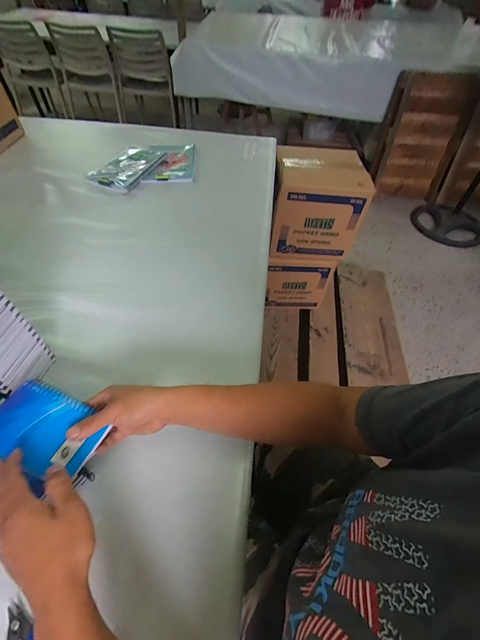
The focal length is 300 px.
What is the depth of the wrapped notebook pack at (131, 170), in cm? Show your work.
Opposite edges: (102, 186), (162, 150)
True size ≈ 20.6 cm
Size in the image = sqrt((162 - 102)^2 + (186 - 150)^2) = 70 px
Distance from the camera = focal length * true size / size in the image = 300 * 20.6 / 70 = 88.3 cm
